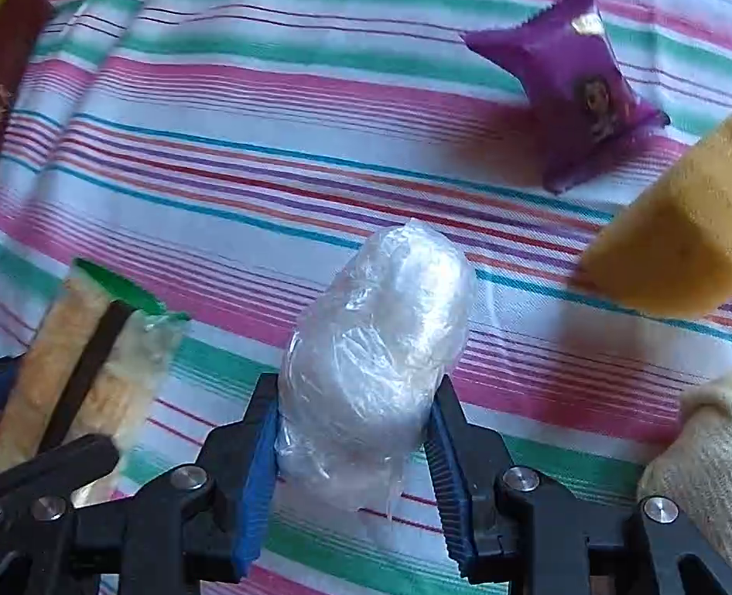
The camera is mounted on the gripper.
> need distance the striped worktop seen at column 278, row 124 to the spot at column 403, row 526
Measure in centimeters.
15.4 cm
> How far are the spot at column 652, row 152 and the spot at column 596, row 149 from each other (centimeters)?
2.8 cm
> Say whether the spot at column 403, row 526 sits closer to the lens than the striped worktop seen at column 278, row 124 does.
Yes
> Camera distance of the spot at column 408, row 512 (centimeters)?
13.2 cm
> how about the spot at column 652, row 152, is it farther than 7 cm from the camera
Yes
> Which one is closer up, the spot at column 613, row 571 or the spot at column 596, row 149?
The spot at column 613, row 571
